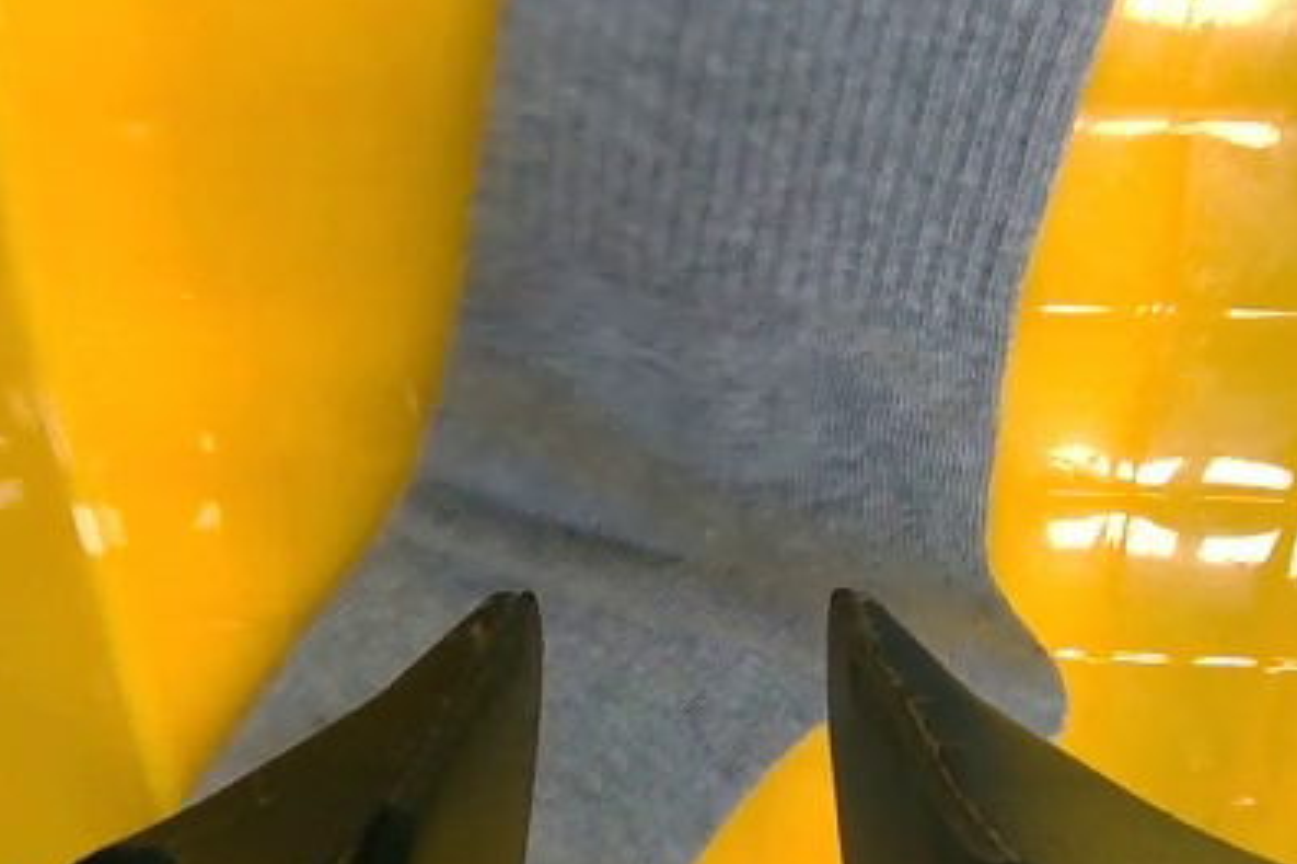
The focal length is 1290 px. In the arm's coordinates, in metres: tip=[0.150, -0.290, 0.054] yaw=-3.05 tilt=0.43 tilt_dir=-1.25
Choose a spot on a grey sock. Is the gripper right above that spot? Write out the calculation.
Grey sock: at (753, 228)
Where the gripper would land: (704, 493)
Gap right in the picture ≈ 0.005 m
Gap up in the picture ≈ 0.038 m
Picture right, in the arm's axes = (cos(yaw), sin(yaw)) = (cos(-3.05), sin(-3.05)) = (-0.996, -0.091)
Picture up, in the arm's axes = (-sin(yaw), cos(yaw)) = (0.091, -0.996)
Move = gap right · picture right + gap up · picture up = 0.005 · (-0.996, -0.091) + 0.038 · (0.091, -0.996) = (-0.002, -0.038) m
Target = tip + move = (0.150, -0.290) + (-0.002, -0.038) = (0.148, -0.328) m
Length of the move = √((-0.002)² + (-0.038)²) = 0.038 m
Lined up (within 0.02 m)? 0.038 ≥ 0.02, so no
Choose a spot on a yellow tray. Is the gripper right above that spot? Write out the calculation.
Yellow tray: at (64, 162)
Where the gripper would land: (704, 493)
Gap right in the picture ≈ -0.086 m
Gap up in the picture ≈ 0.045 m
Picture right, in the arm's axes = (cos(yaw), sin(yaw)) = (cos(-3.05), sin(-3.05)) = (-0.996, -0.091)
Picture up, in the arm's axes = (-sin(yaw), cos(yaw)) = (0.091, -0.996)
Move = gap right · picture right + gap up · picture up = -0.086 · (-0.996, -0.091) + 0.045 · (0.091, -0.996) = (0.090, -0.037) m
Target = tip + move = (0.150, -0.290) + (0.090, -0.037) = (0.240, -0.327) m
Length of the move = √(0.090² + (-0.037)²) = 0.097 m
Lined up (within 0.02 m)? 0.097 ≥ 0.02, so no
